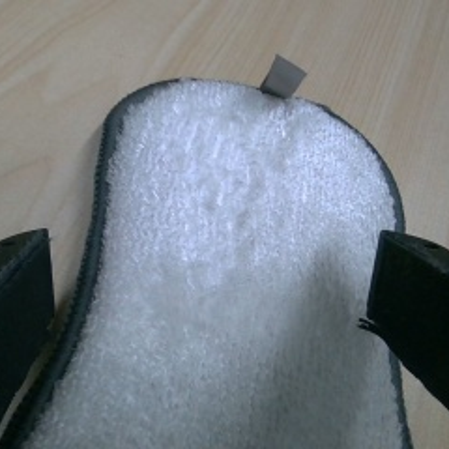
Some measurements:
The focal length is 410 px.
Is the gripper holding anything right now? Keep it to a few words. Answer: Nothing clearly gripped
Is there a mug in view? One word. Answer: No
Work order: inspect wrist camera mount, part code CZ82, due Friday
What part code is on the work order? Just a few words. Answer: Part code CZ82
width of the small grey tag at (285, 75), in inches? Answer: 0.5
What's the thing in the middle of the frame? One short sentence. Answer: It's a fuzzy white cleaning pad with a dark grey edge.
